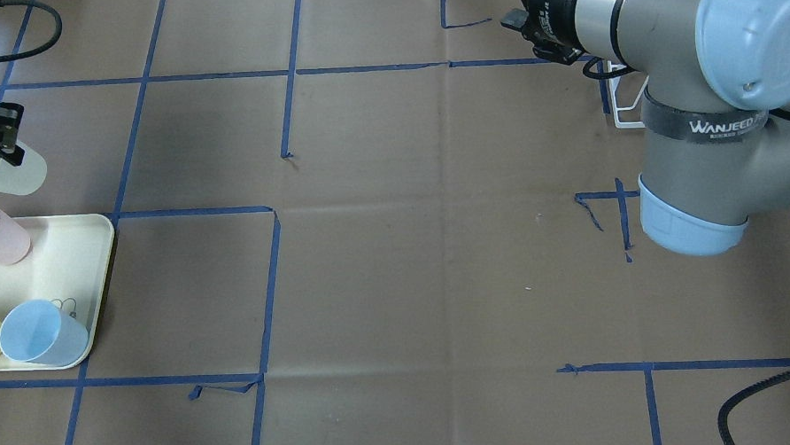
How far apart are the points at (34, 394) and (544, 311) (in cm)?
67.1
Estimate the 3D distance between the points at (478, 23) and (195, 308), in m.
0.615
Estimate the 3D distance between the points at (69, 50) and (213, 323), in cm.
56.6
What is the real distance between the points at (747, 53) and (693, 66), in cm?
3.6
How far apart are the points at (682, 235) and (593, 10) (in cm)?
17.1
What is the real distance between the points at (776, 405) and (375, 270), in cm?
52.5
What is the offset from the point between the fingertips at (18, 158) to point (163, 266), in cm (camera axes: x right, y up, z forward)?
10.8, -13.9, 14.3
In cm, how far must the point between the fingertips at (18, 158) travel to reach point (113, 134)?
24.5
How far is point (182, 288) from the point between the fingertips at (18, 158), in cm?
25.6
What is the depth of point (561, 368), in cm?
77.8
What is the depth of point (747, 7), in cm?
34.2
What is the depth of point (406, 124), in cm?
94.3
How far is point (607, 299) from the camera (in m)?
0.815
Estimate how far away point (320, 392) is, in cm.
78.6
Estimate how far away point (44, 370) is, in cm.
80.7
